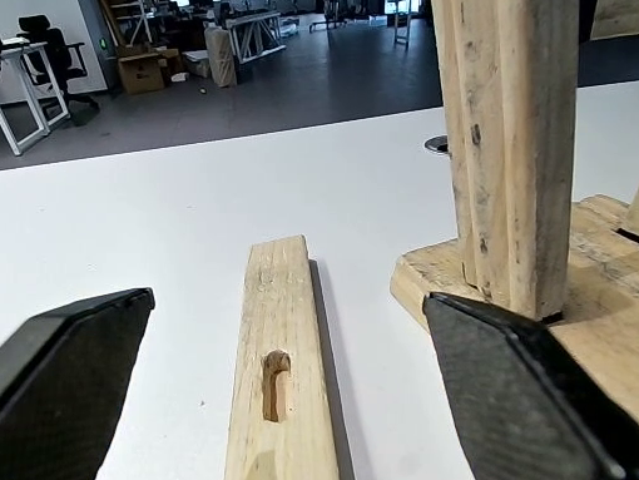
i need the depth for the point at <543, 300>
Round it. -> 15cm, roughly.
Is the point at <400, 276> more remote from the camera than the point at <530, 344>? -> Yes.
Say the depth of the point at <432, 317>. Round it. -> 9cm or so.
What's the distance to the point at <436, 146> from the camera position? Round it. -> It's 41cm away.
What distance separates the point at <320, 260> from the camera? Round it. -> 24cm or so.
In three-dimensional space, how far apart are the point at <436, 146> and the point at <432, 317>? Round it. -> 35cm or so.
